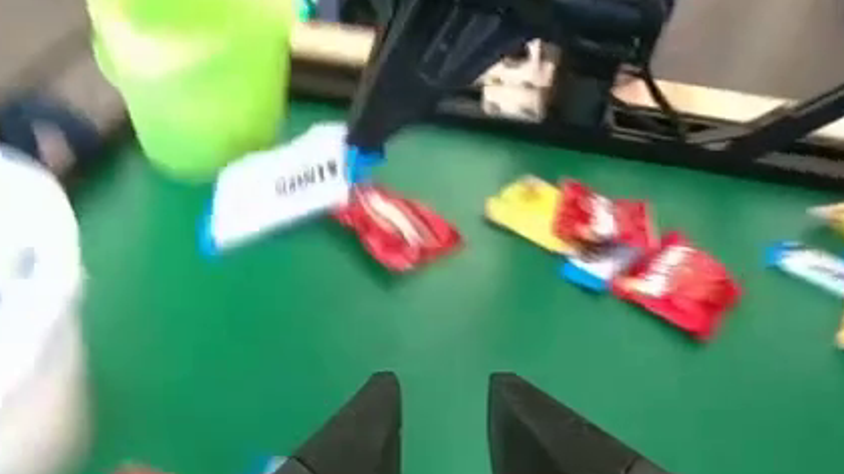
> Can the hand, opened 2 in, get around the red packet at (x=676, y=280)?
No
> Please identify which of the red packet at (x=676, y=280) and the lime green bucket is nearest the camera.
The red packet
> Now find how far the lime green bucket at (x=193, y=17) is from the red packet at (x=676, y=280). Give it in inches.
About 16.6 in
